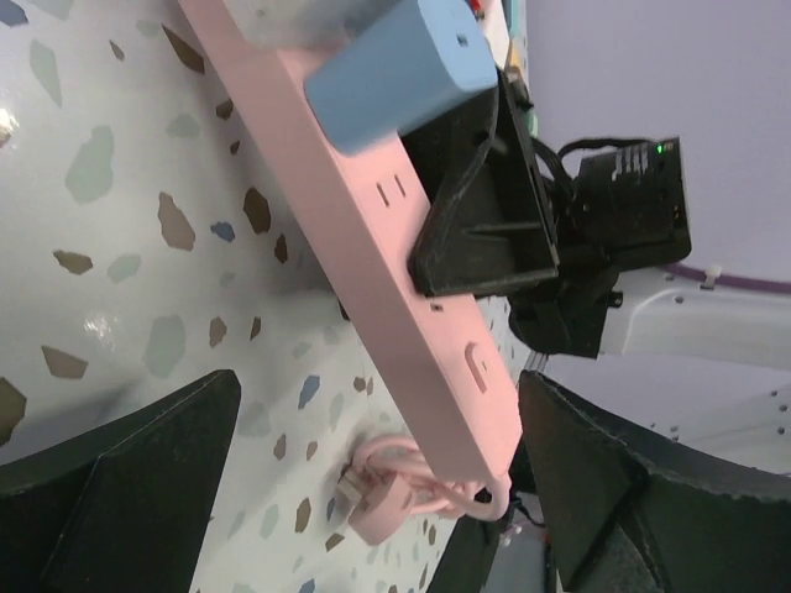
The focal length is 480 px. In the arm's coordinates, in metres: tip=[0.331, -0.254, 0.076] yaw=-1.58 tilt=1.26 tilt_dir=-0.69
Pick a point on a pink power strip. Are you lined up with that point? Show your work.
Pink power strip: pixel (359, 206)
Going straight down, the gripper lands at: (215, 364)
Offset right in the image ≈ -0.006 m (measured in the arm's xy plane; from this camera angle, the point appears right of the landing spot)
Offset up in the image ≈ 0.053 m
Image right, in the arm's axes = (cos(yaw), sin(yaw)) = (cos(-1.58), sin(-1.58)) = (-0.009, -1.000)
Image up, in the arm's axes = (-sin(yaw), cos(yaw)) = (1.000, -0.009)
Move = offset right × image right + offset up × image up = -0.006 × (-0.009, -1.000) + 0.053 × (1.000, -0.009) = (0.053, 0.006) m
Goal = tip + move = (0.331, -0.254) + (0.053, 0.006) = (0.384, -0.248) m
Length of the move = √(0.053² + 0.006²) = 0.053 m
Lined up (within 0.02 m)? 0.053 ≥ 0.02, so no
